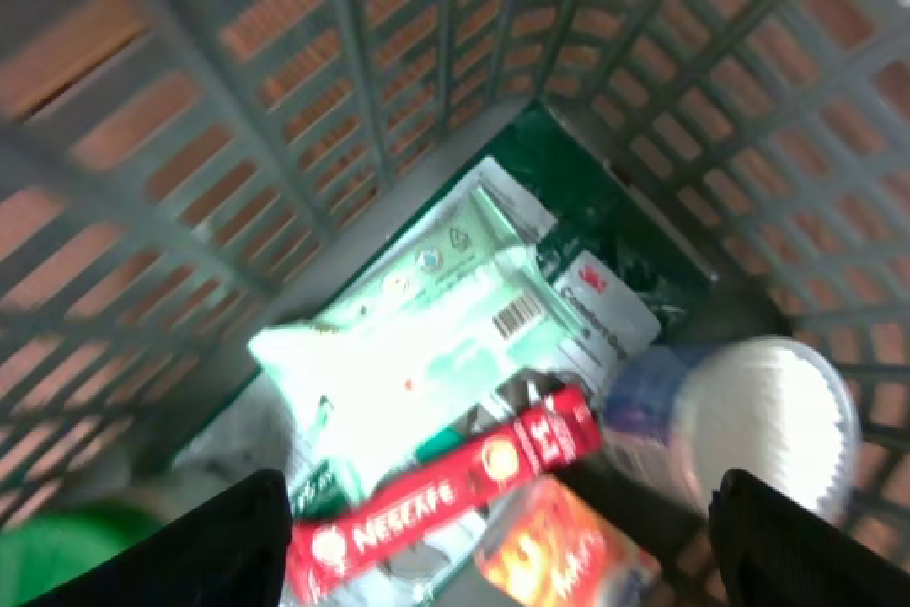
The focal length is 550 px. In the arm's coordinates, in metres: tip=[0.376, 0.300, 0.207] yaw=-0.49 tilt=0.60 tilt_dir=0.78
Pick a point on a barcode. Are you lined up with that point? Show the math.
Barcode: pixel (516, 317)
Where the gripper would land if lowered straight down: (425, 414)
Gap right in the picture ~ 0.040 m
Gap up in the picture ~ 0.045 m
Picture right, in the arm's axes = (cos(yaw), sin(yaw)) = (cos(-0.49), sin(-0.49)) = (0.882, -0.471)
Picture up, in the arm's axes = (-sin(yaw), cos(yaw)) = (0.471, 0.882)
Move = gap right * picture right + gap up * picture up = 0.040 * (0.882, -0.471) + 0.045 * (0.471, 0.882) = (0.056, 0.021) m
New position = tip + move = (0.376, 0.300) + (0.056, 0.021) = (0.432, 0.321) m
Distance to move = sqrt(0.056**2 + 0.021**2) = 0.060 m
Lined up (within 0.02 m)? 0.060 >= 0.02, so no
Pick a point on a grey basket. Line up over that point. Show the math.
Grey basket: pixel (209, 140)
Where the gripper would land if lowered straight down: (425, 414)
Gap right in the picture ~ -0.063 m
Gap up in the picture ~ 0.075 m
Picture right, in the arm's axes = (cos(yaw), sin(yaw)) = (cos(-0.49), sin(-0.49)) = (0.882, -0.471)
Picture up, in the arm's axes = (-sin(yaw), cos(yaw)) = (0.471, 0.882)
Move = gap right * picture right + gap up * picture up = -0.063 * (0.882, -0.471) + 0.075 * (0.471, 0.882) = (-0.020, 0.096) m
New position = tip + move = (0.376, 0.300) + (-0.020, 0.096) = (0.356, 0.396) m
Distance to move = sqrt((-0.020)**2 + 0.096**2) = 0.098 m
Lined up before the move (within 0.02 m)? 0.098 >= 0.02, so no
